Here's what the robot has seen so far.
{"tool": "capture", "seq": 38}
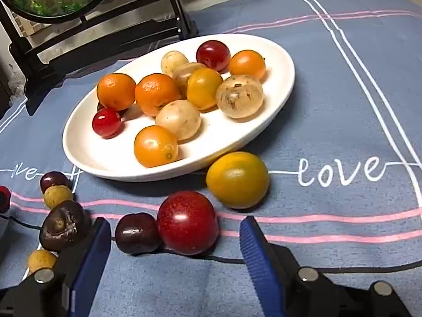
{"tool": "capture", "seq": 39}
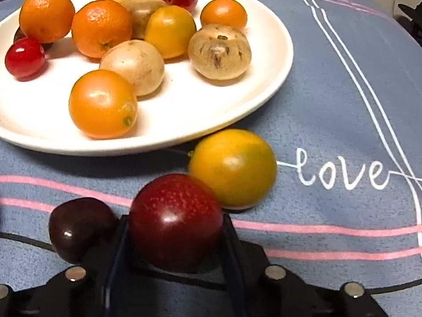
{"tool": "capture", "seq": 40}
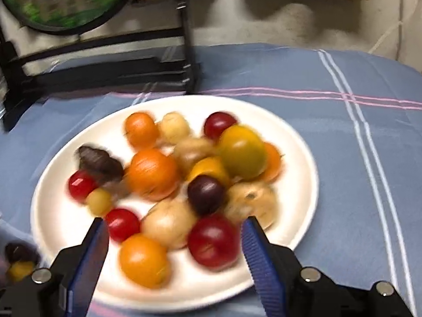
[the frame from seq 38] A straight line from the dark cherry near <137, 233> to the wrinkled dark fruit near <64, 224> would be seven centimetres long.
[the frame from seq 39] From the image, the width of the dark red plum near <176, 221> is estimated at four centimetres.
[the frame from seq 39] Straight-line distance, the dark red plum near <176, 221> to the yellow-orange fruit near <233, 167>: four centimetres.
